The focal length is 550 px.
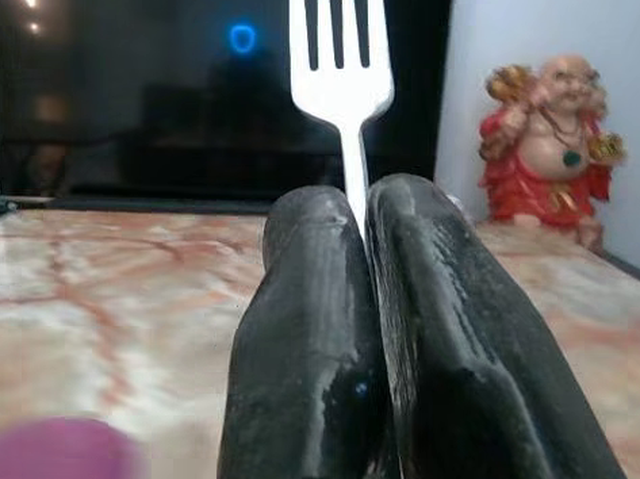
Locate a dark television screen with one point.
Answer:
[131, 57]

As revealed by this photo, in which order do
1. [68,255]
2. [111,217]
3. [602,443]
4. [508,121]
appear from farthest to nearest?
[508,121] > [111,217] > [68,255] > [602,443]

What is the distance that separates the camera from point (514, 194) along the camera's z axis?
128.0cm

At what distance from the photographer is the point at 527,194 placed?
1.27 metres

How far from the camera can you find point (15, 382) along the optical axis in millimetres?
399

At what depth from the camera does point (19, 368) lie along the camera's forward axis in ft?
1.37

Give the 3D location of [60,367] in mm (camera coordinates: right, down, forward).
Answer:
(-207, 102, 423)

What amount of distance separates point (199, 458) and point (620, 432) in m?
0.29

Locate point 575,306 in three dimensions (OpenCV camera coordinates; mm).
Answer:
(277, 72, 612)

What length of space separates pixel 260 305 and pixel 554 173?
1.31m

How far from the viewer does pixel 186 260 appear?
0.68m

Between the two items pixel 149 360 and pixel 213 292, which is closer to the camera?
pixel 149 360

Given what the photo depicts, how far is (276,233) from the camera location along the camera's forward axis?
0.09m

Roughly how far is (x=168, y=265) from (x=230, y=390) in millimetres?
609

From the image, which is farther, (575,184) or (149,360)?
(575,184)

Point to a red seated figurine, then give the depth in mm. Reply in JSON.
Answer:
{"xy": [544, 146], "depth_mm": 1239}

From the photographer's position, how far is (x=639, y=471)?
36.1 cm

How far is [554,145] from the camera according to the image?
123.7cm

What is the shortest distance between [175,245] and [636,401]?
53.9 centimetres
